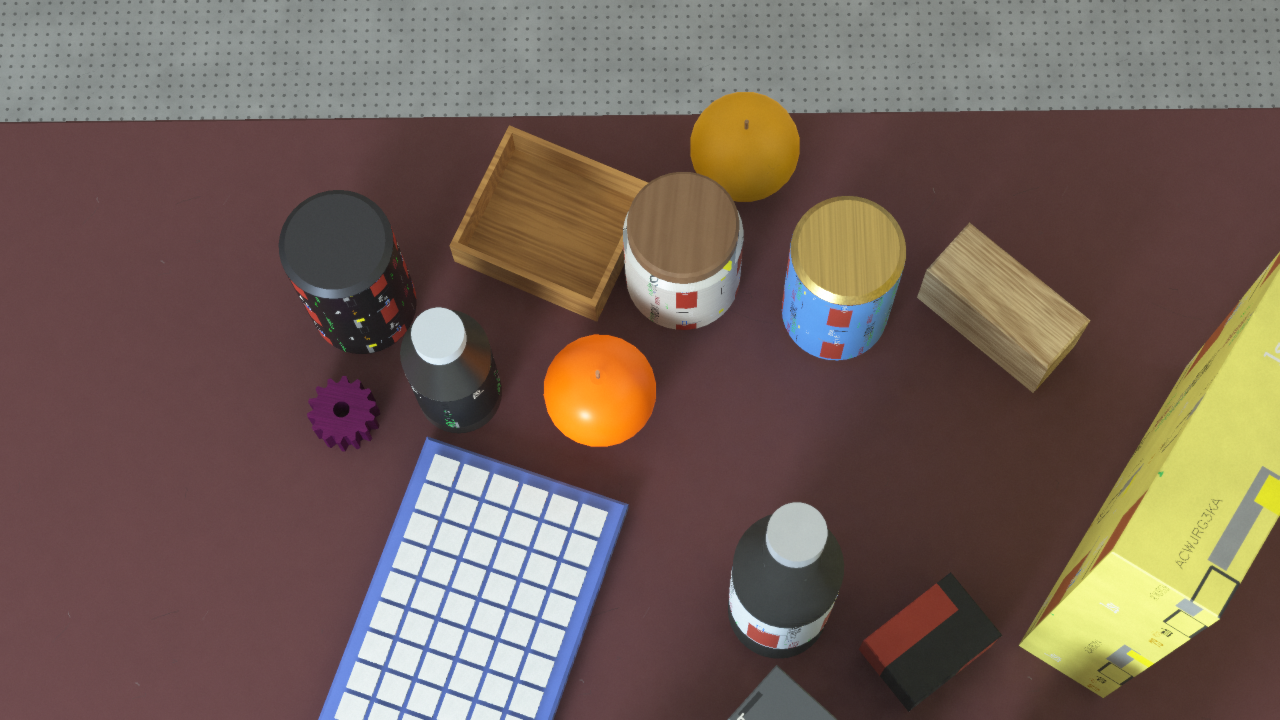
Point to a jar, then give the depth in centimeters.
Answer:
[683,250], 126.0 centimeters

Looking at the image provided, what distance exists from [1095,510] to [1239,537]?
0.302m

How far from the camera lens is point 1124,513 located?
108.6 cm

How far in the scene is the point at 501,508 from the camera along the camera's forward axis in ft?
4.300

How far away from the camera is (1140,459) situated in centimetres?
122.5

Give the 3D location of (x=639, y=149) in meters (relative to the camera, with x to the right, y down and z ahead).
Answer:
(0.000, -0.134, 1.388)

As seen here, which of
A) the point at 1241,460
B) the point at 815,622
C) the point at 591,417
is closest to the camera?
the point at 1241,460

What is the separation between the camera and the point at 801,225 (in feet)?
4.081

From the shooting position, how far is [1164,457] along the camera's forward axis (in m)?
1.048

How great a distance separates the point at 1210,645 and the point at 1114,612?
218mm

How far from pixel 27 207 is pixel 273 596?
11.89 inches

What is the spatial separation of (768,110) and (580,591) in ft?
1.030

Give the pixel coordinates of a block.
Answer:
[1001, 307]

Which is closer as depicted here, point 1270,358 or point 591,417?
point 1270,358

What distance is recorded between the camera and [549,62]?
7.870 feet

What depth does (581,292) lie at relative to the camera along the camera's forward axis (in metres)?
1.359

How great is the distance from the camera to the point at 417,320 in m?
1.225

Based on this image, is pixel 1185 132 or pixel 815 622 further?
pixel 1185 132

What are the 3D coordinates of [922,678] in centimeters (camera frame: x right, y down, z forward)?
(16.3, 18.4, 125.5)
